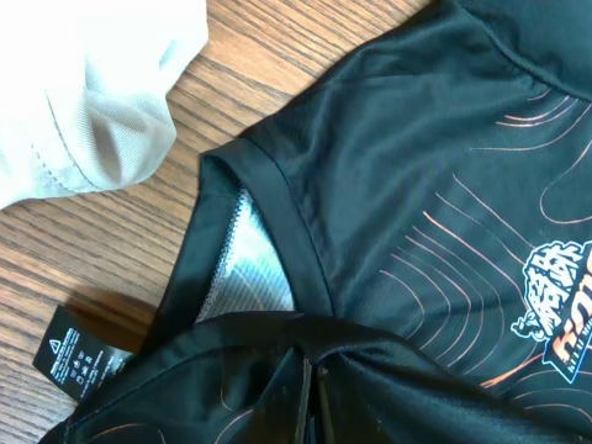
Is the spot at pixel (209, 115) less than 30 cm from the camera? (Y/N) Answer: Y
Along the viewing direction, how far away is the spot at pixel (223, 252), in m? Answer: roughly 0.172 m
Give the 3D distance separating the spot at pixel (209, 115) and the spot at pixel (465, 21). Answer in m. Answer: roughly 0.122 m
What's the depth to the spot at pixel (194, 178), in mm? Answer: roughly 172 mm
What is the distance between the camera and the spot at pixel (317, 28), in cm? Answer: roughly 18.1 cm
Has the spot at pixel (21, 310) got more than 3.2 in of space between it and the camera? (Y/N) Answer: Y
